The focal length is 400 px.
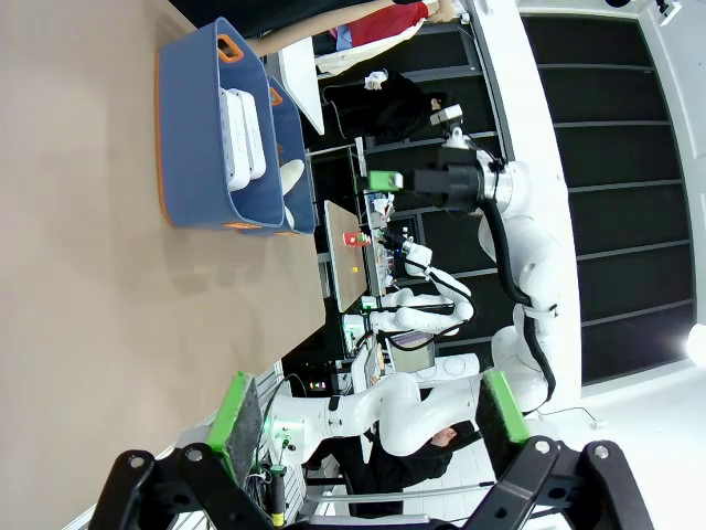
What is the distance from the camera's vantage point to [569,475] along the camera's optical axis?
85mm

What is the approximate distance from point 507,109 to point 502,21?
1.257 metres

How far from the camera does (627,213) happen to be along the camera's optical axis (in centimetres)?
390.4

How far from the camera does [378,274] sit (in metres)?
3.429

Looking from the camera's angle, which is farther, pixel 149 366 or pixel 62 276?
pixel 149 366

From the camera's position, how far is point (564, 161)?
13.156ft

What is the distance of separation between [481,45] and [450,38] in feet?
1.348

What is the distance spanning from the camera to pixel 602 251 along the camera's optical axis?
3.968 m

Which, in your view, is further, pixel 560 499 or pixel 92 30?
pixel 92 30

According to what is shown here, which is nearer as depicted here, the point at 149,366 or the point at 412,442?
the point at 149,366

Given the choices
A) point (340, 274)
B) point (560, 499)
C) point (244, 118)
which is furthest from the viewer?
point (340, 274)

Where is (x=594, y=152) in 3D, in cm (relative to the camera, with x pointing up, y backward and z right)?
(138.0, -394.9, 282.3)

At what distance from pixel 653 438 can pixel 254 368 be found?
396.0cm

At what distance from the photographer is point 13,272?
0.719 ft

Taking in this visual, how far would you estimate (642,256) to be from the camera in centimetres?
389.0

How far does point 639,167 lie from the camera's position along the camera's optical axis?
3856 millimetres

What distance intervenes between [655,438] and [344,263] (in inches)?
132.38

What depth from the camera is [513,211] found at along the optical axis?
56.6 cm

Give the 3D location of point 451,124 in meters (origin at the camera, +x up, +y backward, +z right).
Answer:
(0.226, -0.575, 0.152)

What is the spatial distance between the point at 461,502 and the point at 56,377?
10.791 ft

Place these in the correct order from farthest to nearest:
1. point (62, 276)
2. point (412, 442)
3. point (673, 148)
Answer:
point (673, 148)
point (412, 442)
point (62, 276)

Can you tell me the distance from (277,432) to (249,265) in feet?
1.630

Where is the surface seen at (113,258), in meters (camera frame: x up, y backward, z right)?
(0.012, -0.339, -0.231)
